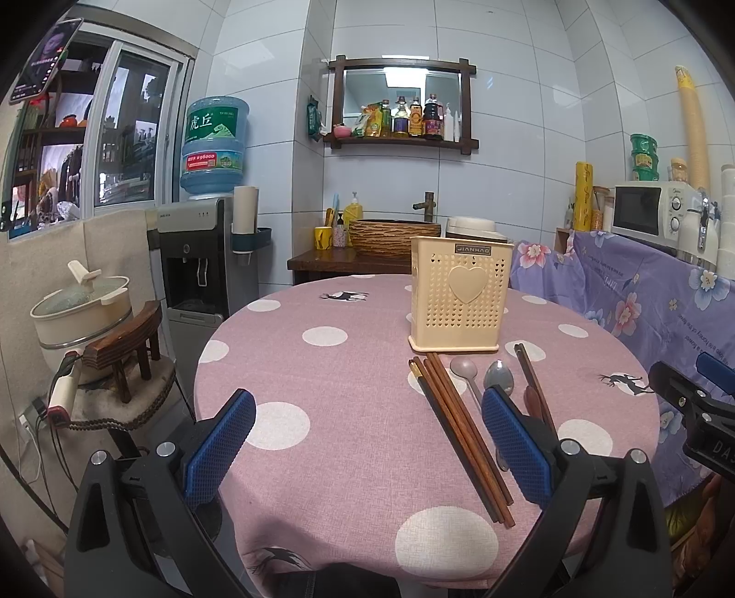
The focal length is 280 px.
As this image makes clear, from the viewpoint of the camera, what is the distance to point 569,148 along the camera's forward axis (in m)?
1.080

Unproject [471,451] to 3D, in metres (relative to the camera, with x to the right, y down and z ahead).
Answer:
(0.090, 0.125, 0.212)

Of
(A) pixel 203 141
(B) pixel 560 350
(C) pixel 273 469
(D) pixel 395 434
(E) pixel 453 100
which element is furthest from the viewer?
(E) pixel 453 100

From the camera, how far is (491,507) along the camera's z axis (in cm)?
15.7

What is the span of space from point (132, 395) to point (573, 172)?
199.1 cm

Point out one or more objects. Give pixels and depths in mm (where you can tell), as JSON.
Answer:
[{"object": "water dispenser", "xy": [202, 257]}, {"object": "woven basin", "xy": [395, 234], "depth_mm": 990}, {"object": "stool", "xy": [122, 343]}, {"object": "pink polka-dot round table", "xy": [321, 395], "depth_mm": 295}, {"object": "cream perforated utensil holder", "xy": [461, 298], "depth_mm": 365}]

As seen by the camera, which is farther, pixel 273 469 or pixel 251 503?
pixel 273 469

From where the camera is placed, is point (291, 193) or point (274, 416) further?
point (291, 193)

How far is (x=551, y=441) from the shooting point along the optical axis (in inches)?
2.57

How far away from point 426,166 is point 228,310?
44.38 inches

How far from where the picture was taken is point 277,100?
88.1 centimetres

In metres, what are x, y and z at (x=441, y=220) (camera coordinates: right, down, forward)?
(0.372, -0.451, 1.352)

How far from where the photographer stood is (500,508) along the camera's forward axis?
0.152 m

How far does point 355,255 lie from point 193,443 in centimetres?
110.7

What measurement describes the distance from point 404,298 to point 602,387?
1.454ft

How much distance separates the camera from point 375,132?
1.163 metres

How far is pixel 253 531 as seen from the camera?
13.6 cm

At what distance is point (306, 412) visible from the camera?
26.8 centimetres
